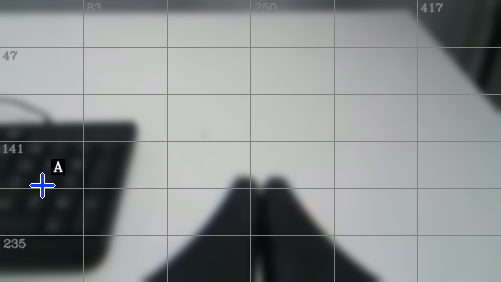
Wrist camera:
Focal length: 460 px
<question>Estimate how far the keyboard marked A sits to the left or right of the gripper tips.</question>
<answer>16 centimetres to the left</answer>
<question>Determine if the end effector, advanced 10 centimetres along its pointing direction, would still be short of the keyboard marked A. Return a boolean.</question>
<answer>True</answer>
